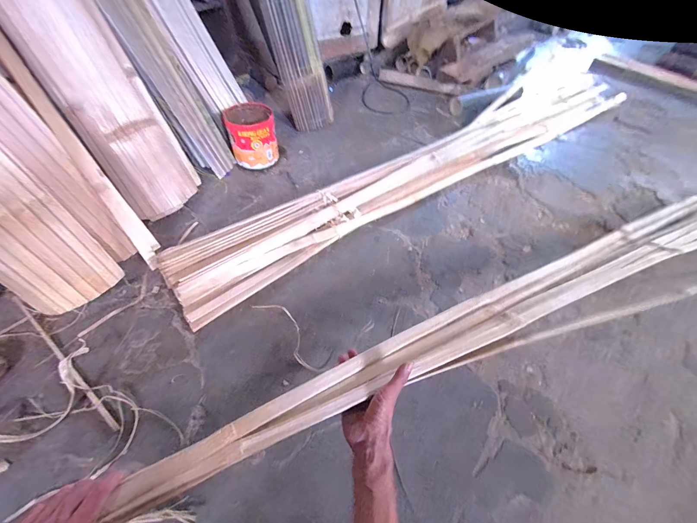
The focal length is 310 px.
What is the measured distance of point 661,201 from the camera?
1016 mm

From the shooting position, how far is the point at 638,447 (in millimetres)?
571

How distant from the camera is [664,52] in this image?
180.3 cm

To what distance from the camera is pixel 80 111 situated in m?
0.688

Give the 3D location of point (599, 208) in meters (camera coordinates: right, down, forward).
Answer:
(0.806, -0.170, 0.980)

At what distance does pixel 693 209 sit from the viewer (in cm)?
93.9

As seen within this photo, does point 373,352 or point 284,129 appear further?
point 284,129

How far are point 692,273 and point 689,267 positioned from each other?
3.7cm

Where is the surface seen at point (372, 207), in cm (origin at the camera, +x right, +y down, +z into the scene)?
(7.0, -15.9, 89.6)

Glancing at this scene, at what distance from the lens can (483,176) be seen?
105.5cm

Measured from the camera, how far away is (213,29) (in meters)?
1.297

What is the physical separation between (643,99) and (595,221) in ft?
3.508

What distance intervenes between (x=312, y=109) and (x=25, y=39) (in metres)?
0.730

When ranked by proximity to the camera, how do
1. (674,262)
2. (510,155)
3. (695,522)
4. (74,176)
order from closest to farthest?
(695,522)
(74,176)
(674,262)
(510,155)

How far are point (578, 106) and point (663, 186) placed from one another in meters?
0.505

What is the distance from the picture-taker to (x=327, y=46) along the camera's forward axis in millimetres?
1348

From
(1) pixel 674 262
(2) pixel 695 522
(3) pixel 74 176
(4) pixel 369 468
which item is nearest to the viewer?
(4) pixel 369 468

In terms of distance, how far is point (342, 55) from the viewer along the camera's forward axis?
1.397 meters

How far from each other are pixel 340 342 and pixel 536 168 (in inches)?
37.34

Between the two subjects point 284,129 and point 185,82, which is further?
point 284,129

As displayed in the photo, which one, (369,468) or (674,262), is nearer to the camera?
(369,468)

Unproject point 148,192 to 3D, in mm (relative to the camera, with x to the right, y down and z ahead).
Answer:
(-527, -182, 805)

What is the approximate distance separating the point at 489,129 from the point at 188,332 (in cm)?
120.7
